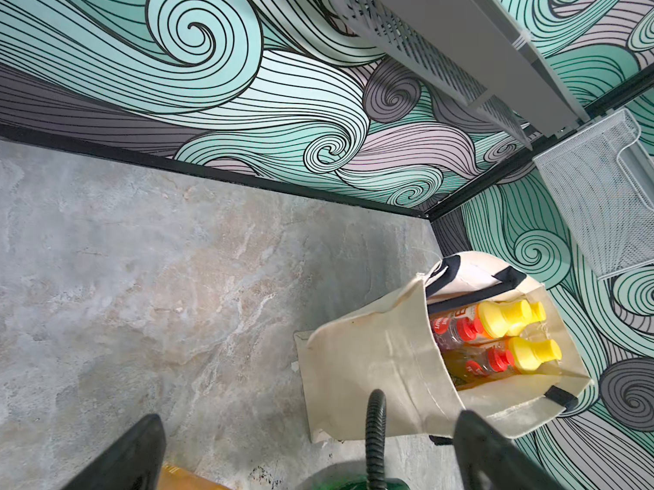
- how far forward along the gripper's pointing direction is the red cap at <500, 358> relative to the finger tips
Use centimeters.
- ~25cm
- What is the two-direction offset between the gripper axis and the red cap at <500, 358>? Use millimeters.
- 275mm right; 221mm down
